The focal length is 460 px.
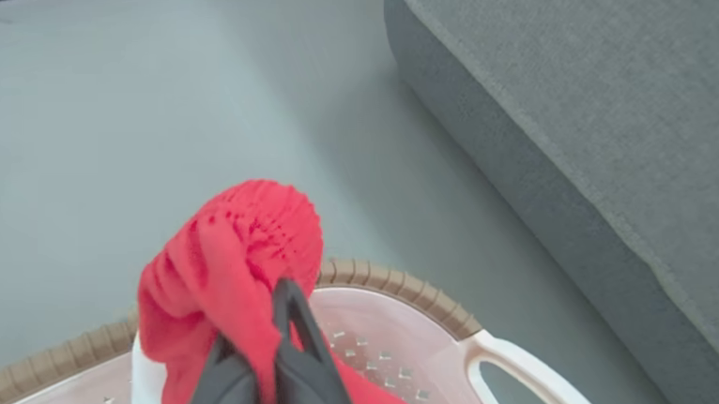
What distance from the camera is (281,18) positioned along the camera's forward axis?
0.55 metres

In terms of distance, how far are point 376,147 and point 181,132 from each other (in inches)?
7.64

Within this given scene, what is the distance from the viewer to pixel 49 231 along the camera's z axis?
31.9cm

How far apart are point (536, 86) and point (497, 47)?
0.04 m

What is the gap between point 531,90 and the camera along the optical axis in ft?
1.14

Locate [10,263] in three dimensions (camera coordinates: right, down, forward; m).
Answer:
(-0.258, 0.043, 0.295)

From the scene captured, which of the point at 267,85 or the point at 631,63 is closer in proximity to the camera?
the point at 631,63

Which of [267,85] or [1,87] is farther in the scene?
[267,85]

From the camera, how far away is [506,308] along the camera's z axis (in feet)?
1.39

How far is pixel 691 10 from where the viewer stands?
10.45 inches

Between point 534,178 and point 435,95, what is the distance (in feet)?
0.39

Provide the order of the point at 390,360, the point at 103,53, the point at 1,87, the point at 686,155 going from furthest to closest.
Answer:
the point at 103,53, the point at 1,87, the point at 686,155, the point at 390,360

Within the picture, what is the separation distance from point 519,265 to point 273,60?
329mm

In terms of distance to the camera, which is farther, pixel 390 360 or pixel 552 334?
pixel 552 334

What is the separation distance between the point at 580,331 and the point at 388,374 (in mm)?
273

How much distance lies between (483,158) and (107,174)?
325mm

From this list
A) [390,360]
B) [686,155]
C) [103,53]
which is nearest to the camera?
[390,360]

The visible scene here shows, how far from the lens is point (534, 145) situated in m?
0.36

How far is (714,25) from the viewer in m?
0.26

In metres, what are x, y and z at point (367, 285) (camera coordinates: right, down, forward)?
(0.003, 0.036, 0.196)

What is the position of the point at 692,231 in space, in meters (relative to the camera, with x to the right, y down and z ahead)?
(0.191, 0.019, 0.293)

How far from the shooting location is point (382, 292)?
0.20 meters

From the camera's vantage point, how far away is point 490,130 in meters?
0.40
